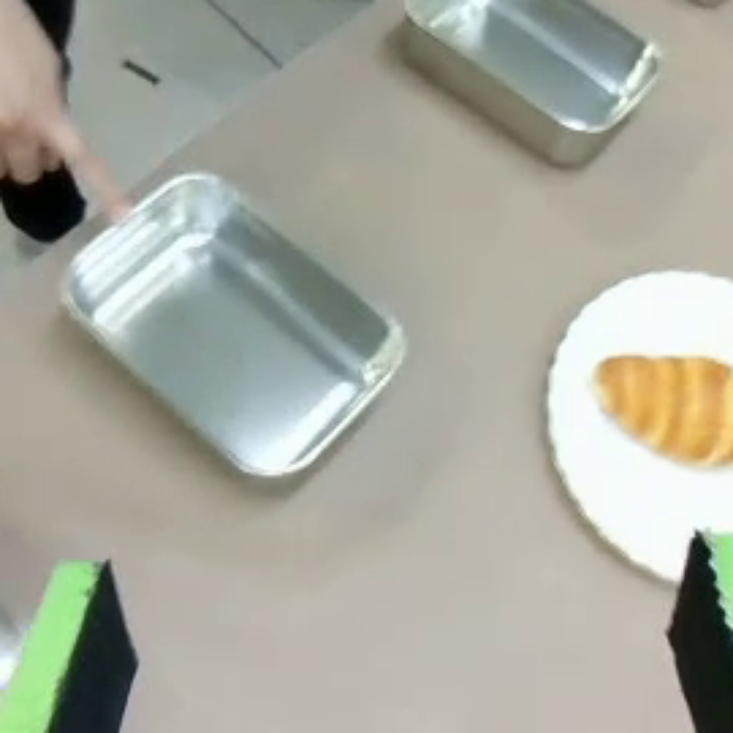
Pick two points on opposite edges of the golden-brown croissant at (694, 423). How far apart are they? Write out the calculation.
Physical size ≈ 6.7 cm
Edge pixels: (694, 356), (694, 462)
Size in the image = 462 - 356 = 106 px
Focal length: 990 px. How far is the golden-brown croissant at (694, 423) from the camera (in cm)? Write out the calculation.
Distance from the camera = focal length * physical size / size in the image = 990 * 6.7 / 106 = 62.6 cm
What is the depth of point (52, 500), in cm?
55.4
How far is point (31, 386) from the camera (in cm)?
58.5
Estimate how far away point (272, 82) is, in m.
0.725
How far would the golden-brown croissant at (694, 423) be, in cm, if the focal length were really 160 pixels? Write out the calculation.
Distance from the camera = focal length * physical size / size in the image = 160 * 6.7 / 106 = 10.1 cm
